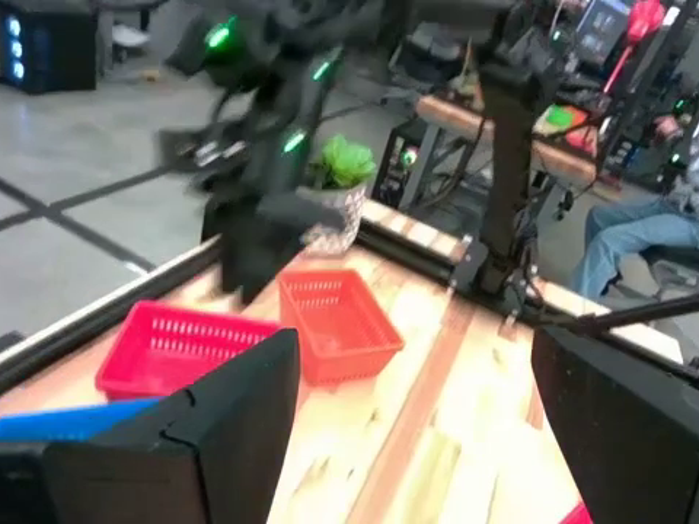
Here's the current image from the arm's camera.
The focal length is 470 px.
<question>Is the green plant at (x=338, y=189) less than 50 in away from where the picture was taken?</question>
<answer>Yes.</answer>
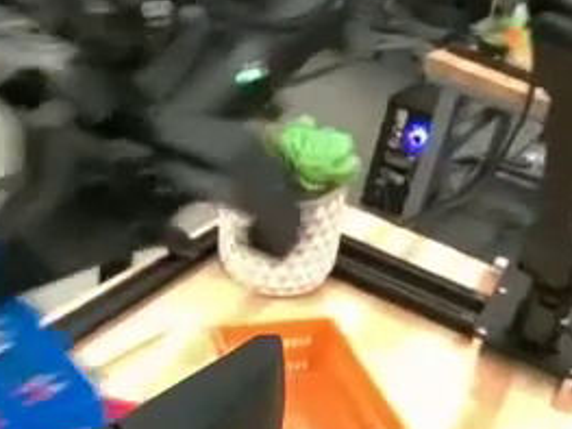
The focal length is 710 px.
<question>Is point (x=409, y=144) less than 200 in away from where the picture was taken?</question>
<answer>Yes.</answer>
